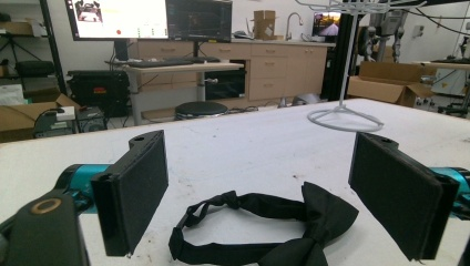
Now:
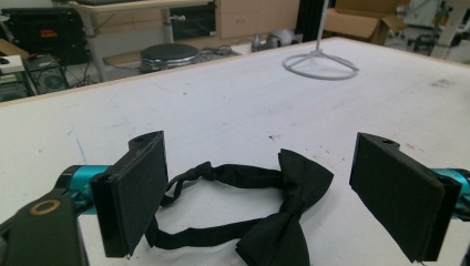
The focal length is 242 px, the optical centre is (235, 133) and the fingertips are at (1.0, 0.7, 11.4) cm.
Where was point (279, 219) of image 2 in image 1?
[302, 244]
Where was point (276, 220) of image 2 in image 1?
[299, 244]
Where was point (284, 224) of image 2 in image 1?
[307, 249]
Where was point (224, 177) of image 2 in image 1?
[248, 205]
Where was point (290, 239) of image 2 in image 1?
[313, 265]
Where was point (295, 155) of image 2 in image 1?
[319, 189]
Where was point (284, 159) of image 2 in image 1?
[307, 191]
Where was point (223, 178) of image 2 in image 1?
[247, 206]
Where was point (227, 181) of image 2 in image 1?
[251, 209]
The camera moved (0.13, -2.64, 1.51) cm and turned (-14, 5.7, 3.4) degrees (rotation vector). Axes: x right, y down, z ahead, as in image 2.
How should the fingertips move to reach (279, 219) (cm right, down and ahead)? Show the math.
Match in image 1: (302, 244)
Lens distortion: small
Corrected for the turn = (302, 244) rotated by (14, -5.7, -3.4) degrees = (277, 174)
Disparity in y = 174 − 219 = -45 px
Pixels from centre = 174 − 133 = 41 px
Depth = (focal length × move down − pixels from centre × move ahead) ÷ disparity = (242 × (-2.64) − 41 × 1.51) ÷ (-45) = (-638.88 − 61.91) ÷ (-45) = -700.79 ÷ (-45) = 15.6 cm
Right of the camera = (x − centre x) × depth ÷ focal length = (279 − 235) × 15.6 ÷ 242 = 2.8 cm
Down from the camera = (y − centre y) × depth ÷ focal length = (219 − 133) × 15.6 ÷ 242 = 5.5 cm
Offset = (right, down, depth) − fingertips = (2.8, 5.5, 15.6) − (1.0, 0.7, 11.4) = (1.8, 4.8, 4.2) cm
Would the fingertips close on that exact spot? no
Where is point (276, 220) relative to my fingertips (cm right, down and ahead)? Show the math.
Match in image 1: (299, 244)
Lens distortion: small
Corrected for the turn = (299, 244) rotated by (14, -5.7, -3.4) degrees = (274, 174)
Disparity in y = 174 − 220 = -46 px
Pixels from centre = 174 − 133 = 41 px
Depth = (focal length × move down − pixels from centre × move ahead) ÷ disparity = (242 × (-2.64) − 41 × 1.51) ÷ (-46) = (-638.88 − 61.91) ÷ (-46) = -700.79 ÷ (-46) = 15.2 cm
Right of the camera = (x − centre x) × depth ÷ focal length = (276 − 235) × 15.2 ÷ 242 = 2.6 cm
Down from the camera = (y − centre y) × depth ÷ focal length = (220 − 133) × 15.2 ÷ 242 = 5.5 cm
Offset = (right, down, depth) − fingertips = (2.6, 5.5, 15.2) − (1.0, 0.7, 11.4) = (1.6, 4.8, 3.8) cm
Would the fingertips close on that exact spot? no
